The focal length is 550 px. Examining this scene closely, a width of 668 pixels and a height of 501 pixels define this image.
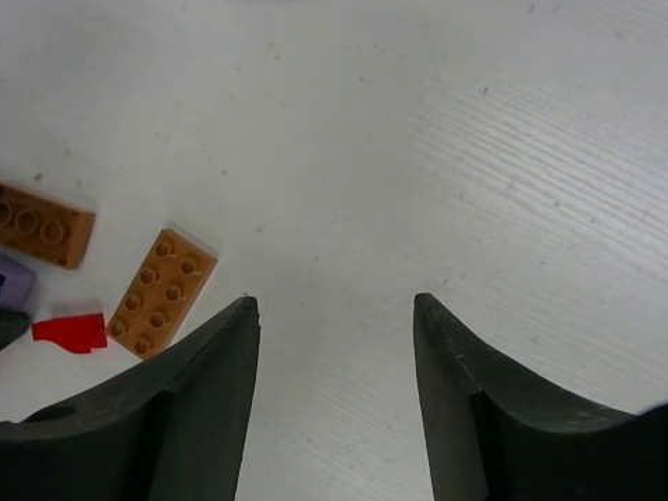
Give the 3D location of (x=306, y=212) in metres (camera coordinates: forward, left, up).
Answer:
(0.276, 0.013, 0.019)

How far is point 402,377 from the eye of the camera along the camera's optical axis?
270 mm

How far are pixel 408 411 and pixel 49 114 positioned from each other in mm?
247

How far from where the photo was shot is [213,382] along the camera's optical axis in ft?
0.34

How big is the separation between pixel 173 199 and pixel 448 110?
147 mm

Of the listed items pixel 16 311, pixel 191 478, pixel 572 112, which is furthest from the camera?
pixel 16 311

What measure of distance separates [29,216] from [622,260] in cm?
30.0

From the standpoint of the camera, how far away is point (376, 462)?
0.27 m

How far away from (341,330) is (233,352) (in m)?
0.16

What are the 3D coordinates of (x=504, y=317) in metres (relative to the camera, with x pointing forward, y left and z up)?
(0.260, -0.081, -0.032)

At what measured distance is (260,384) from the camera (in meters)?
0.28

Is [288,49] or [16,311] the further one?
[16,311]

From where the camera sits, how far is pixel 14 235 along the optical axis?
29.7 cm

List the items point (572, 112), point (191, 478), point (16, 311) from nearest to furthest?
point (191, 478), point (572, 112), point (16, 311)

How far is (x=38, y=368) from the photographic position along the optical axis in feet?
1.01

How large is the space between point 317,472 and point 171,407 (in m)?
0.22

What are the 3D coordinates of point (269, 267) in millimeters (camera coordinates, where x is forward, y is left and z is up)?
(281, 32, -9)

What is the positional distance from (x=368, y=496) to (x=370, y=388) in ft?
0.18

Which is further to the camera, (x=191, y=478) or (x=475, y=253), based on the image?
(x=475, y=253)

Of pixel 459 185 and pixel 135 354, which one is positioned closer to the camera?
pixel 459 185

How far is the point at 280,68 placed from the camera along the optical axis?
0.907 feet

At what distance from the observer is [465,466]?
0.264ft

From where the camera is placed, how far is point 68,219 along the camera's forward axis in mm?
291
